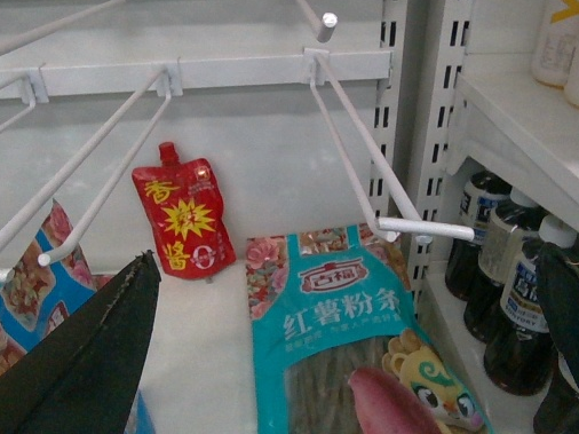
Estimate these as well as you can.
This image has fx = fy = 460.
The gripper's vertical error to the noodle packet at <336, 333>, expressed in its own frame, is 29cm down.
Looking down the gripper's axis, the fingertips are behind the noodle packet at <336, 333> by 23cm.
